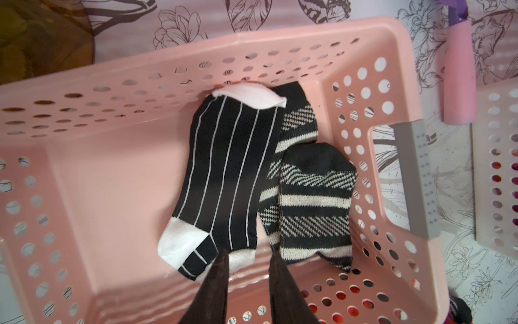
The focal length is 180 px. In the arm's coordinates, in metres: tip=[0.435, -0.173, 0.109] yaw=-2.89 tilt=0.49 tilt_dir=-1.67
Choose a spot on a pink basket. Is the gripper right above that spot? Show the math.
Pink basket: at (112, 168)
Spot straight below the gripper: (235, 215)
Error right in the picture ≈ -0.110 m
Error up in the picture ≈ 0.042 m
Picture right, in the arm's axes = (cos(yaw), sin(yaw)) = (cos(-2.89), sin(-2.89)) = (-0.969, -0.249)
Picture up, in the arm's axes = (-sin(yaw), cos(yaw)) = (0.249, -0.969)
Move = error right * picture right + error up * picture up = -0.110 * (-0.969, -0.249) + 0.042 * (0.249, -0.969) = (0.117, -0.013) m
New position = tip + move = (0.435, -0.173) + (0.117, -0.013) = (0.552, -0.186) m
Distance to move = sqrt(0.117^2 + (-0.013)^2) = 0.118 m
Lined up (within 0.02 m)? 0.118 >= 0.02, so no
